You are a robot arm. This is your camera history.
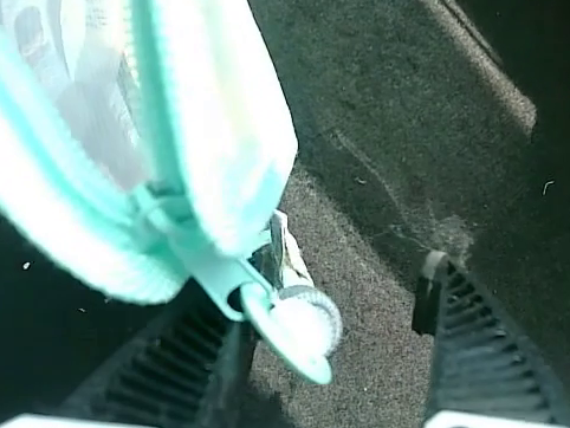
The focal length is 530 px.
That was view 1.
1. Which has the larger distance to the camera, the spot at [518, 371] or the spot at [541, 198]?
spot at [541, 198]
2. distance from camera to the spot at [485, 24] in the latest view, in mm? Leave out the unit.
267
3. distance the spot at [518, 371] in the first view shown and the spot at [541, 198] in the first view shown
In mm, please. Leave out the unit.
213
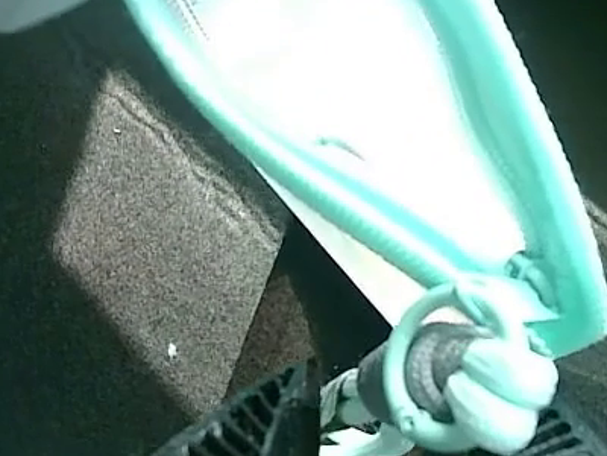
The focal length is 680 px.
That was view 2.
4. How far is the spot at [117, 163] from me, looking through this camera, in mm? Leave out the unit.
326
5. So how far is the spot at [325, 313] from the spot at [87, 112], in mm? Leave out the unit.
147
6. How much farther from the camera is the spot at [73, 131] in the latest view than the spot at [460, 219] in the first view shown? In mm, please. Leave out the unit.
56
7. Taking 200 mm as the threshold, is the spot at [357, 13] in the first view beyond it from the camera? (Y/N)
Y
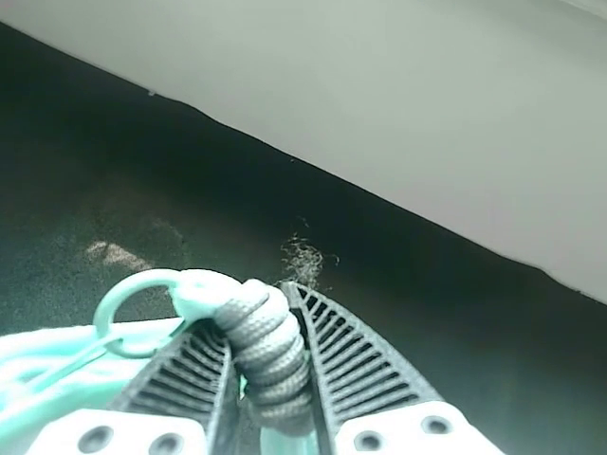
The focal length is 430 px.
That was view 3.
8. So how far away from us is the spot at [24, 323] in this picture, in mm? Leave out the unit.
321
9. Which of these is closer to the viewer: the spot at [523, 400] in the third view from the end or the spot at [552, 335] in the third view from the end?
spot at [523, 400] in the third view from the end
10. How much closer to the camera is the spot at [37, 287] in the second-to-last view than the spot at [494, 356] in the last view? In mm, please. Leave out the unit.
59
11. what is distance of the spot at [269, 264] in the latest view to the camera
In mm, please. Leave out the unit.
378
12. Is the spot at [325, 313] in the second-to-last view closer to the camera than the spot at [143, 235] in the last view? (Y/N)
Y
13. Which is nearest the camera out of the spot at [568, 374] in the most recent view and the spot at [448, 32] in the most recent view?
spot at [448, 32] in the most recent view
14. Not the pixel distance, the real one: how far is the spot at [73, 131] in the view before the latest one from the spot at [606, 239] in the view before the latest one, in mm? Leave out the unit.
252
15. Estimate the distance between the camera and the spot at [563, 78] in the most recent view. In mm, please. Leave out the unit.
277
